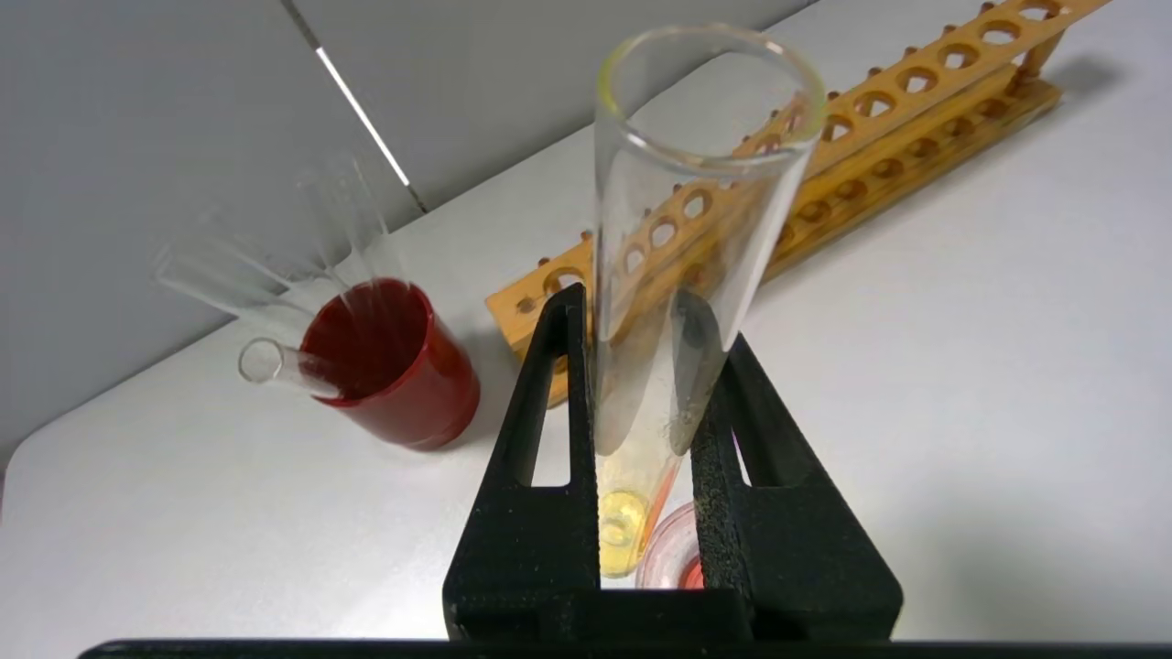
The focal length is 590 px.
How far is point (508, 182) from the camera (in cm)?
49.2
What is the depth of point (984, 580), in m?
0.28
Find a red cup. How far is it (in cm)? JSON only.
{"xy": [376, 332], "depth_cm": 36.1}
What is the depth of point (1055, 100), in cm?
40.2
